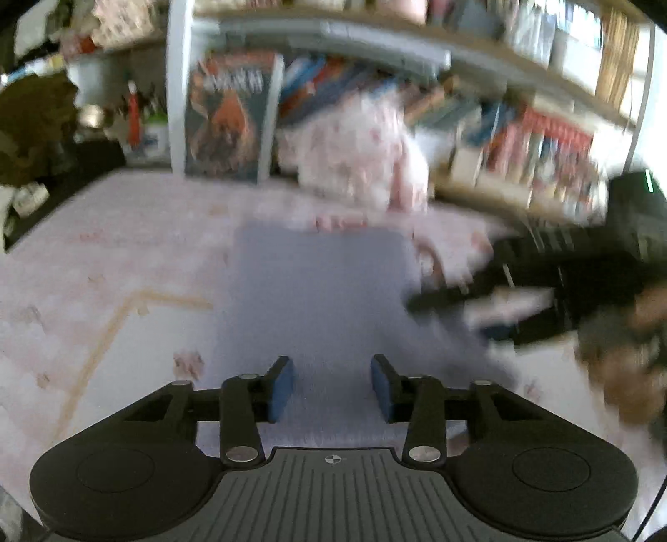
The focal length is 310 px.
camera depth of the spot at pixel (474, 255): 41.8 centimeters
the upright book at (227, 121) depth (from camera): 45.6 centimeters
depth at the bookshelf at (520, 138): 49.6 centimeters
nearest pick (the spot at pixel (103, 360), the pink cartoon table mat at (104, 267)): The spot at pixel (103, 360)
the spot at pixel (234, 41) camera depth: 58.1 centimeters
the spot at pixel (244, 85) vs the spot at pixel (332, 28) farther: The spot at pixel (244, 85)
